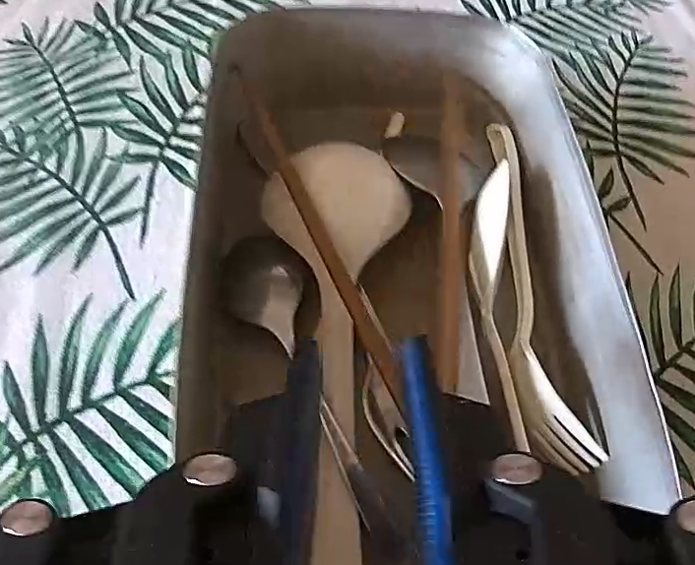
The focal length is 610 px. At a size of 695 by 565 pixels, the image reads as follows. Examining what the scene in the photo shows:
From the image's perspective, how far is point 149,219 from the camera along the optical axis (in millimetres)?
220

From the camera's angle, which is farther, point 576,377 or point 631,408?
point 576,377

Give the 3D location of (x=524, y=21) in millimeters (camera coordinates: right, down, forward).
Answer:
(97, -142, 300)

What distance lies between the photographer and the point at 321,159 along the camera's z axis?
0.679ft

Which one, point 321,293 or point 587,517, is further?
point 321,293

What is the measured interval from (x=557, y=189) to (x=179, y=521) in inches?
6.59

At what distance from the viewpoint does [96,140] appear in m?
0.24

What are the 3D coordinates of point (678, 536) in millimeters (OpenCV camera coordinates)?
(42, 35, 66)

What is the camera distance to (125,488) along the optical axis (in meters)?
0.17

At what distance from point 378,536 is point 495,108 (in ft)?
0.56

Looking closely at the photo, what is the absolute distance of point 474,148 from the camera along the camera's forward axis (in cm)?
24.2

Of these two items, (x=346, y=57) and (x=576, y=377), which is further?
(x=346, y=57)

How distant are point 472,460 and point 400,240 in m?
0.12

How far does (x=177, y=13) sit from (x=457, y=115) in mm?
157

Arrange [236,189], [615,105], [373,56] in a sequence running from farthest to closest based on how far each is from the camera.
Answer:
[615,105] > [373,56] > [236,189]

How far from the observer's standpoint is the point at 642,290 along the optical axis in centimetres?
22.0

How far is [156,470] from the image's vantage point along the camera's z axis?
0.576 ft

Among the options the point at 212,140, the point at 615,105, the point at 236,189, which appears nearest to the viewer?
the point at 212,140

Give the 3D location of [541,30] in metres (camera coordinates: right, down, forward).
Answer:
(0.107, -0.136, 0.298)

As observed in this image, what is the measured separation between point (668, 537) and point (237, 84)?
194mm

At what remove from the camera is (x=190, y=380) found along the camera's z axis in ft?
0.47

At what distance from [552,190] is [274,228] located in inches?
3.80

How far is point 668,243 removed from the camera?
232 mm
